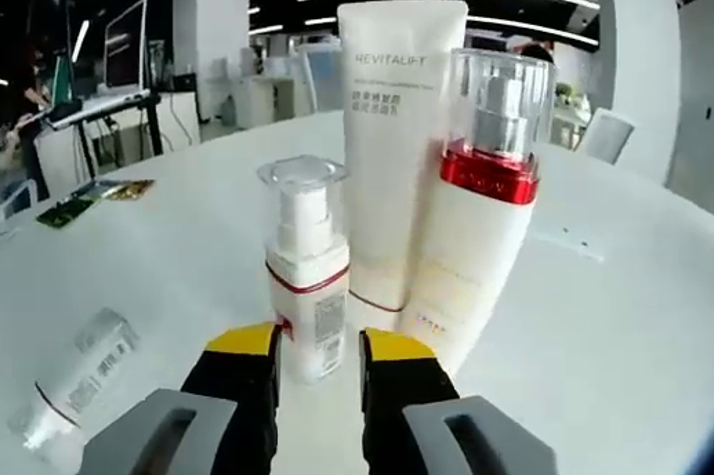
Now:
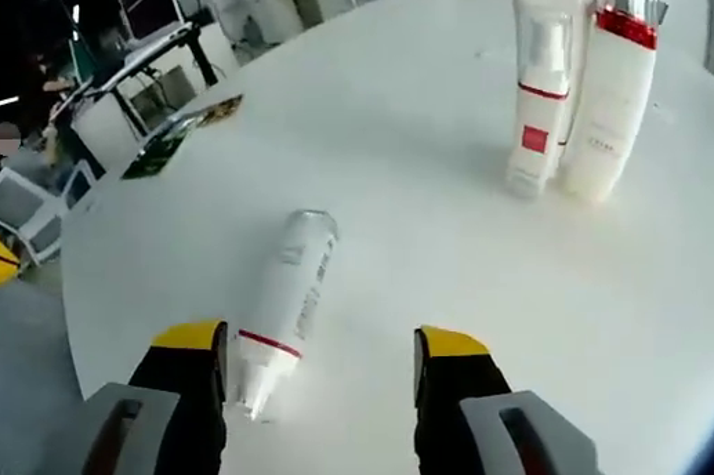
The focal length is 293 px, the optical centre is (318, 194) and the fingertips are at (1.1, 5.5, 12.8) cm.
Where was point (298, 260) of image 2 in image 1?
[87, 350]
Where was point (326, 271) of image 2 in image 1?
[112, 369]
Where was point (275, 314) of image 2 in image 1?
[57, 382]
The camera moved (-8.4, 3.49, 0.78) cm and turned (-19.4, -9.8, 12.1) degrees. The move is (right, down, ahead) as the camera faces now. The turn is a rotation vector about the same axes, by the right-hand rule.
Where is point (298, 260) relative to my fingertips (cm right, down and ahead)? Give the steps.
In image 1: (87, 350)
Lens distortion: too large to triangulate
Depth by eye: about 15.4 cm
Right of the camera = (x - centre x) * depth / focal length = (298 - 318) * 15.4 / 293 = -1.1 cm
Down from the camera = (y - centre y) * depth / focal length = (260 - 194) * 15.4 / 293 = 3.5 cm
Offset = (right, down, depth) - fingertips = (-1.1, 3.5, 15.4) - (1.1, 5.5, 12.8) = (-2.2, -2.0, 2.6) cm
Would closing now pinch that exact spot? no
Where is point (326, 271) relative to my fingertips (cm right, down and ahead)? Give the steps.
In image 1: (112, 369)
Lens distortion: too large to triangulate
Depth by eye: about 17.3 cm
Right of the camera: about 0.5 cm
Down from the camera: about 4.7 cm
Offset = (right, down, depth) - fingertips = (0.5, 4.7, 17.3) - (1.1, 5.5, 12.8) = (-0.6, -0.8, 4.5) cm
Would closing now pinch that exact spot? no
